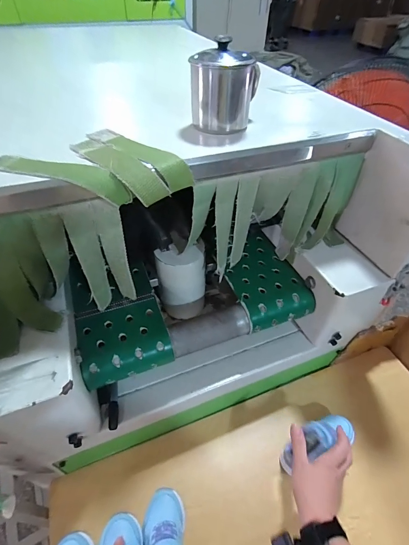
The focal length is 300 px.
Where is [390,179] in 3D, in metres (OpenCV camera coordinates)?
(0.292, -0.146, 0.470)

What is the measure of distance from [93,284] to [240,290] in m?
0.260

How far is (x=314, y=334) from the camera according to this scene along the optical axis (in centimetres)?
61.9

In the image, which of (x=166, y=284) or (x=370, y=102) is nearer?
(x=166, y=284)

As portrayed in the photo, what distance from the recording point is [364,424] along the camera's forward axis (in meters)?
0.642

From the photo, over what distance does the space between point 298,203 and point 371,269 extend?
0.178 meters

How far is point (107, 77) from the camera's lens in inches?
60.70

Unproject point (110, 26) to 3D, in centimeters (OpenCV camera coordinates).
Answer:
(-44.9, -117.7, 143.4)

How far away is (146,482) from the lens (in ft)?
1.857

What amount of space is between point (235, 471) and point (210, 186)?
1.717 ft

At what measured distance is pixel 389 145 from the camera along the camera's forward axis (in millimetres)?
459

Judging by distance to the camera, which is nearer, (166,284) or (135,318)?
(135,318)

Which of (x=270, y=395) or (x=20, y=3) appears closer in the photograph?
(x=270, y=395)

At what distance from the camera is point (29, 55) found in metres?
1.333

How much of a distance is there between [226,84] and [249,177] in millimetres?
130

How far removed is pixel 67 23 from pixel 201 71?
1423 mm

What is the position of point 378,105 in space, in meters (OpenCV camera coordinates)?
(0.450, -0.432, 0.775)

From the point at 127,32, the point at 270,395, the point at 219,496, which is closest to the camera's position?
the point at 219,496

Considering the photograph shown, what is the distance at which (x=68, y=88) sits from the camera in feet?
4.876

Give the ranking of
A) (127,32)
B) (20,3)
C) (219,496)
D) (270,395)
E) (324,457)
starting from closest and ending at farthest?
(324,457) → (219,496) → (270,395) → (20,3) → (127,32)

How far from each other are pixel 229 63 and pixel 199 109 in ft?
0.228

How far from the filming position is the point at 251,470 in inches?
22.48

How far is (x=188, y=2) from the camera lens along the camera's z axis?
147.3 cm
